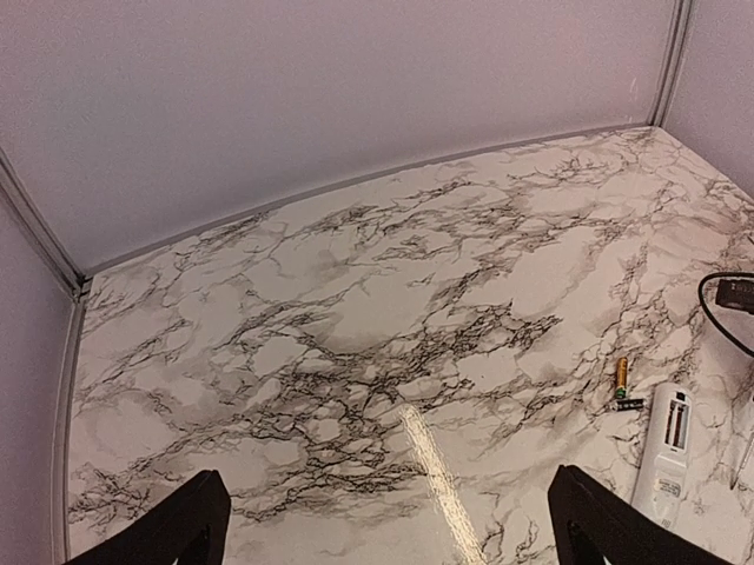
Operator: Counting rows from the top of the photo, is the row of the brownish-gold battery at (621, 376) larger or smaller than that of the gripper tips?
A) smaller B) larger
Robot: A
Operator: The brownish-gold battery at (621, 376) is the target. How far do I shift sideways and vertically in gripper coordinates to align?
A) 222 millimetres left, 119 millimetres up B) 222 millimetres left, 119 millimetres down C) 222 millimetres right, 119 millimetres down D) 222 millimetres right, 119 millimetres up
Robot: C
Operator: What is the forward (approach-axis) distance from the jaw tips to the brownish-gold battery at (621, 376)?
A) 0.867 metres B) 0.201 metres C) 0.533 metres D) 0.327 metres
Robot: B
